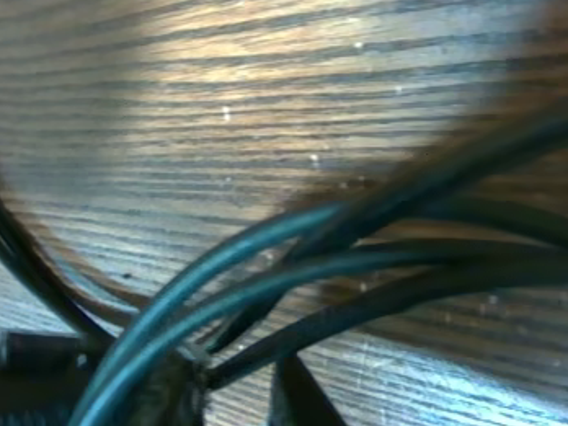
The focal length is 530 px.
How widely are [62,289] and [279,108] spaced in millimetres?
101

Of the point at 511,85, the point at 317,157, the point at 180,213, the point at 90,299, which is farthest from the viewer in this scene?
the point at 90,299

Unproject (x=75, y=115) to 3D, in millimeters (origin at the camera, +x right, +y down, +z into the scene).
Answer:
(-52, -24, 126)

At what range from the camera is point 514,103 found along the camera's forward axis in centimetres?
7.5

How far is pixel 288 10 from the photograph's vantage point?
0.09 metres

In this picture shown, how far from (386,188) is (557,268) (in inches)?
1.00

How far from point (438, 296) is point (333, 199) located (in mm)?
24

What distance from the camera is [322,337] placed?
100 millimetres

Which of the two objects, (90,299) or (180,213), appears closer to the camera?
(180,213)

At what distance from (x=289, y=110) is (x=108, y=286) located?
8.0 centimetres

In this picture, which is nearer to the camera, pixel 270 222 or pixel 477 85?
pixel 477 85

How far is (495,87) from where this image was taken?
0.08m

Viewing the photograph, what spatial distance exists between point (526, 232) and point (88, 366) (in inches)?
2.99

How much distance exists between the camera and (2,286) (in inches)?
7.06

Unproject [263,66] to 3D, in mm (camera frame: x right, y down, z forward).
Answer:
(-4, -26, 94)

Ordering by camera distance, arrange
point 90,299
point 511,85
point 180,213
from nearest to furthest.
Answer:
1. point 511,85
2. point 180,213
3. point 90,299

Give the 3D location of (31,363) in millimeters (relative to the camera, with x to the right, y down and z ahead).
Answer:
(-43, 26, 89)

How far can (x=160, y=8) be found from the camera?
0.10 meters

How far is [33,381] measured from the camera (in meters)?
0.09

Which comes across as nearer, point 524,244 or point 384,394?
point 524,244

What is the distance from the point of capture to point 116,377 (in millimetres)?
86

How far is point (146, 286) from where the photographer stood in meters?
0.14

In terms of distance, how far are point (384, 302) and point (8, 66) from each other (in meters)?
0.11
